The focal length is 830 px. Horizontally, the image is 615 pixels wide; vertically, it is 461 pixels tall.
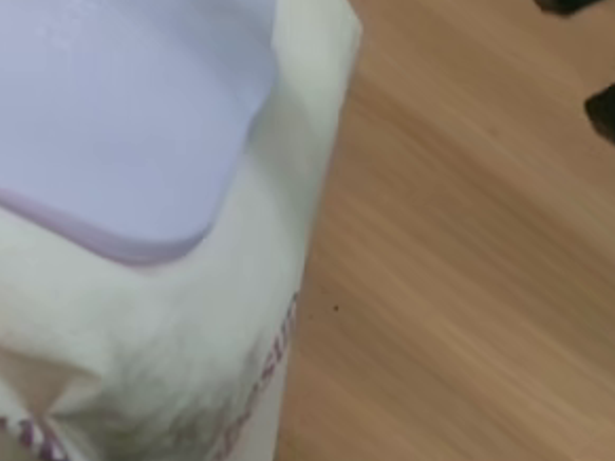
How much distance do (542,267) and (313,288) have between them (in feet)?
0.344

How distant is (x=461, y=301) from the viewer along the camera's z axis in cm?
27.9

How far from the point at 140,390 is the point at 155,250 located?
0.073 feet

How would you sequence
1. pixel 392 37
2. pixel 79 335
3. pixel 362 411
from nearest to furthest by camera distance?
1. pixel 79 335
2. pixel 362 411
3. pixel 392 37

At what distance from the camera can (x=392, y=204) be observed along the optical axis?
29.3 cm

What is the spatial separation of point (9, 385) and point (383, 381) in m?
0.143

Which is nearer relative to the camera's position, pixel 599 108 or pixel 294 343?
pixel 599 108

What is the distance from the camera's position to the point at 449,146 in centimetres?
33.2

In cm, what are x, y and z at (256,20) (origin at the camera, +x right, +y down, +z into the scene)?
(-1.1, -4.5, 18.2)

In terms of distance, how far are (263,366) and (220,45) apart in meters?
0.065

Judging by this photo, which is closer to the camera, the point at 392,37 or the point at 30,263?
the point at 30,263

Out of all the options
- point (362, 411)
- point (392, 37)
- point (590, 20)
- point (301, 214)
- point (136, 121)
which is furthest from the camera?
point (590, 20)

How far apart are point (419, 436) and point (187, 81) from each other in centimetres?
13.0

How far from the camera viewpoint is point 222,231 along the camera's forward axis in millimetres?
145

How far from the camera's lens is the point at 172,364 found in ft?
0.418

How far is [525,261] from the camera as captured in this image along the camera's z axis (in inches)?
12.22

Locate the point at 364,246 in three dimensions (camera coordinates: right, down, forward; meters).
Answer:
(0.018, 0.005, 0.272)

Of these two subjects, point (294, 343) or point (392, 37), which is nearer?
point (294, 343)

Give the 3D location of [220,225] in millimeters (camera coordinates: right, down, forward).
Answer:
(-15, -1, 145)

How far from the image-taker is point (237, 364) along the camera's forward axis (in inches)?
5.45

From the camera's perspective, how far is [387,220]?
28.6 centimetres

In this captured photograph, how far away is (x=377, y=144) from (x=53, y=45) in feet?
0.593

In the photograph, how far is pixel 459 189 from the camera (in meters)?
0.318
